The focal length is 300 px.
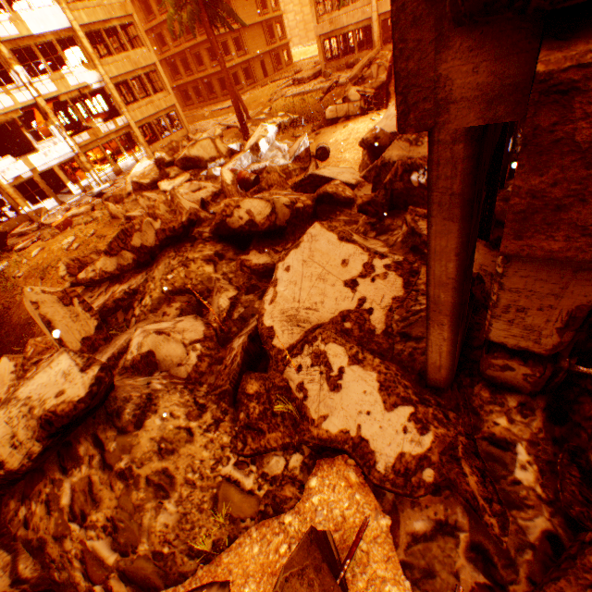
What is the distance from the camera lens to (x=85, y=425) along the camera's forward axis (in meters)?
2.74

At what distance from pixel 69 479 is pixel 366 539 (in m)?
2.53

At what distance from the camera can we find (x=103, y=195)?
49.5ft

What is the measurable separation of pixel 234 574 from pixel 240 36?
164 feet

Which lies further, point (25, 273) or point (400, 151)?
point (25, 273)

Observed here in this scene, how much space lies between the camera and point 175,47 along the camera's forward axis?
1489 inches

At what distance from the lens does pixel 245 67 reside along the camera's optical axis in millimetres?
38719

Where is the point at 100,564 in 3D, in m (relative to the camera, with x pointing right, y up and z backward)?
(-1.59, -2.18, -2.41)

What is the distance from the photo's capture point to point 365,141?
835 centimetres

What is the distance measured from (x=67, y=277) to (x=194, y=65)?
44.2m

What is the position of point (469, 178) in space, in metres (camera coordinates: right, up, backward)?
(0.75, 0.51, -1.28)

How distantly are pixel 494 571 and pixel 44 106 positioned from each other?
2824cm

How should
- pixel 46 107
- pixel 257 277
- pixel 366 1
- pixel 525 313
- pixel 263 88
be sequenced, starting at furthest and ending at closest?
pixel 263 88 > pixel 366 1 > pixel 46 107 > pixel 257 277 > pixel 525 313

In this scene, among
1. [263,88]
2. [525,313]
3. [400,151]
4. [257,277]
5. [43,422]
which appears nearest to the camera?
[525,313]

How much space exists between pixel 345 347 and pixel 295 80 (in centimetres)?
3139

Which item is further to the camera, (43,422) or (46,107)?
(46,107)

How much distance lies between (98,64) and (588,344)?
3017cm

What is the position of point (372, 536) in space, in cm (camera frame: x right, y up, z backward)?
(58, -182, -224)

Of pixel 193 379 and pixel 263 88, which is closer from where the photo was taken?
pixel 193 379

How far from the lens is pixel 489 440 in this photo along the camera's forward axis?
207 cm

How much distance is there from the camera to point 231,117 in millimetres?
28938

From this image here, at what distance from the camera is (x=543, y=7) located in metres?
0.68

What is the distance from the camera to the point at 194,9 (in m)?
16.4
